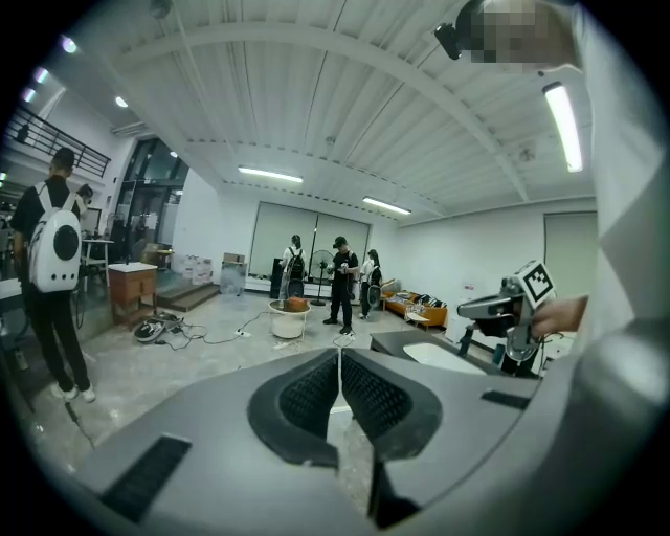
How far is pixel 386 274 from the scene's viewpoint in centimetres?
520.8

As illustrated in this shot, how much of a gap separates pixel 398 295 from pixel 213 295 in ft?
15.527

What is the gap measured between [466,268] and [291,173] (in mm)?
4237

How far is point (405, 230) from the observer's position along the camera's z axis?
4.841m

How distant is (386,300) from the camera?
428.0cm

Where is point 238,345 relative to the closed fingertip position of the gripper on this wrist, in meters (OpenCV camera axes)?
(-1.248, 0.907, 1.515)

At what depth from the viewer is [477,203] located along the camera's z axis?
2.459 meters

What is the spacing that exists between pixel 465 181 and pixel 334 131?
89.73 inches

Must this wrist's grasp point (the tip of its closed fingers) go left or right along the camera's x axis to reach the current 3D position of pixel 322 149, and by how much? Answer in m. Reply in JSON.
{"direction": "left", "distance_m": 0.261}

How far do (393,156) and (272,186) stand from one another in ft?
10.489

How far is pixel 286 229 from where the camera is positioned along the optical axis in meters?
4.385

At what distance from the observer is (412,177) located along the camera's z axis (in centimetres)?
244.3

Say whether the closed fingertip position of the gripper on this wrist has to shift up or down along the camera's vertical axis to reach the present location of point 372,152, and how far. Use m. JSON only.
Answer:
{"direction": "up", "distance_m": 1.814}

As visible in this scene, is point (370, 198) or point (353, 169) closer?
point (353, 169)

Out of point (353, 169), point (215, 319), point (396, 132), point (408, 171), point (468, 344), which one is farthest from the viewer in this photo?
point (353, 169)

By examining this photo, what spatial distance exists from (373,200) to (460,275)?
2.475 meters

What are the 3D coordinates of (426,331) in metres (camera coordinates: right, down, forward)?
(1.872, 1.353, 2.976)

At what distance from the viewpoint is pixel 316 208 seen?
4420 mm

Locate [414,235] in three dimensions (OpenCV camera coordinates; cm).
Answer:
(227.5, -100.8, 445.0)

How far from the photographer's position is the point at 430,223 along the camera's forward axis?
3862 mm

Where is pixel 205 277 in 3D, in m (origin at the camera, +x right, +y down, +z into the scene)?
(-3.383, 0.249, 3.289)

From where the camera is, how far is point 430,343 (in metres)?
0.889

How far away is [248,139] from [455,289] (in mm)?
4879

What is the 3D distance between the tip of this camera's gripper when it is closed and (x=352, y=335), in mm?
2621

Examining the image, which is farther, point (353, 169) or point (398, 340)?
point (353, 169)

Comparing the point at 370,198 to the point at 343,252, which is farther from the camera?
the point at 370,198

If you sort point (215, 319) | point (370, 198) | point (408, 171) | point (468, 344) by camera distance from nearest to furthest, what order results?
point (468, 344) < point (215, 319) < point (408, 171) < point (370, 198)
